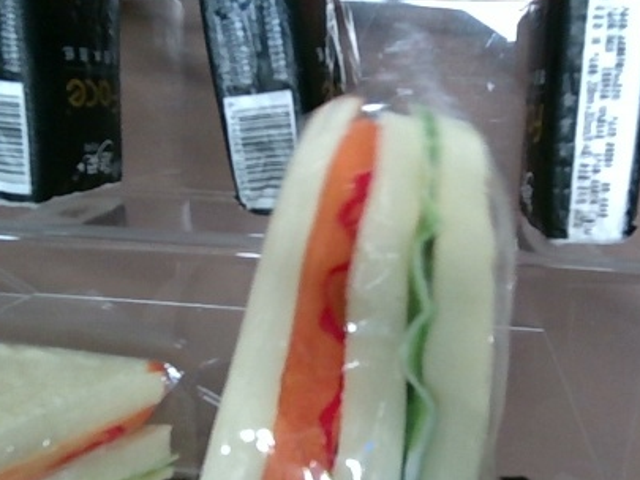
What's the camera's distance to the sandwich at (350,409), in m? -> 0.108 m
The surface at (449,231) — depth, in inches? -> 4.7 in
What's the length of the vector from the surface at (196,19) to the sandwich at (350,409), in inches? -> 10.0 in
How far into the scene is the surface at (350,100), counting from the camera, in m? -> 0.144 m
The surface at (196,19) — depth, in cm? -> 31.2 cm
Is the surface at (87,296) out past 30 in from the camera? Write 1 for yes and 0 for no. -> 0
